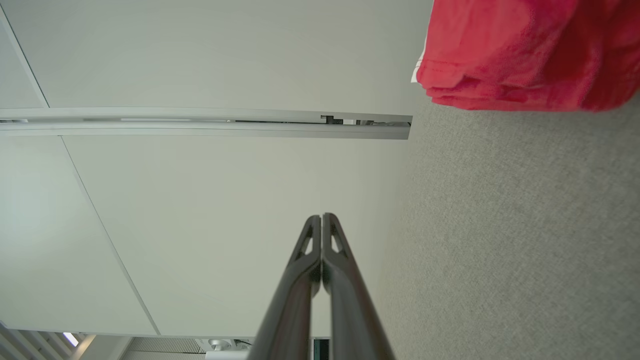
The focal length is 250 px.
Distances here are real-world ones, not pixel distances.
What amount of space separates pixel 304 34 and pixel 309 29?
14mm

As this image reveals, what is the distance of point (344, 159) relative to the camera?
0.715 meters

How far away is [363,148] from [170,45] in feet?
1.832

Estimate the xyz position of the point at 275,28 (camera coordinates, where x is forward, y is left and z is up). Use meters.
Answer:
(0.580, 0.106, 0.409)

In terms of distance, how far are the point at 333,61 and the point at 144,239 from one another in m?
0.830

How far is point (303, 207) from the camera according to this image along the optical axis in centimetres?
78.6

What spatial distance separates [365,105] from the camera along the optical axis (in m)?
0.646

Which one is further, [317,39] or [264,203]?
[264,203]

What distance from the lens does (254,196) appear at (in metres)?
0.772

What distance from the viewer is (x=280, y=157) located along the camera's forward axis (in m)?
0.722

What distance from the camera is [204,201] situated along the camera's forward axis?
0.777 m

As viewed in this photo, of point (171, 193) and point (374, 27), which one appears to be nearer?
point (374, 27)

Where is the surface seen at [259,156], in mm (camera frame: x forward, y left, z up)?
(721, 177, 126)

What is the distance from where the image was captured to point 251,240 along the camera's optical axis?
83.9 cm

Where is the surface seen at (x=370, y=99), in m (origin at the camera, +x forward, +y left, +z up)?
(0.640, -0.130, 0.261)

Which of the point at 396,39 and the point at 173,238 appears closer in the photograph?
the point at 396,39

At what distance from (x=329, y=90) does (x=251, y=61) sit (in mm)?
208

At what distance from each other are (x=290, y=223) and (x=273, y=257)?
15.6cm

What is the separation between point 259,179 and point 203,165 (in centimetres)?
16.7

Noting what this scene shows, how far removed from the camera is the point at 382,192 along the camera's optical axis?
29.57 inches

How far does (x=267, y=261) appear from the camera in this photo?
876mm
